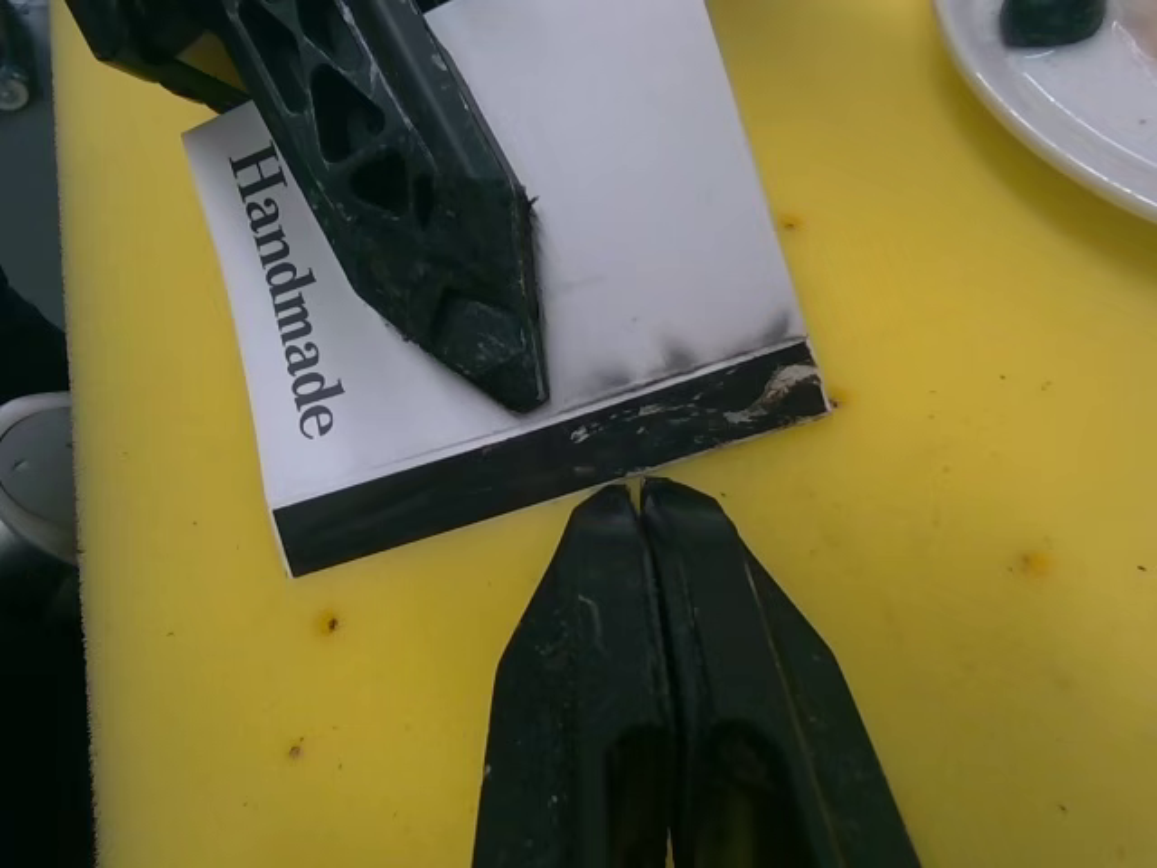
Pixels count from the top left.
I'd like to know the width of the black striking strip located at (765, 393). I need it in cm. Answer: roughly 1.0 centimetres
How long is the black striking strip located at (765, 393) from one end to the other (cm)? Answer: roughly 8.3 centimetres
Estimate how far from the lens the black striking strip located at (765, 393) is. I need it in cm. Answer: roughly 10.2 centimetres
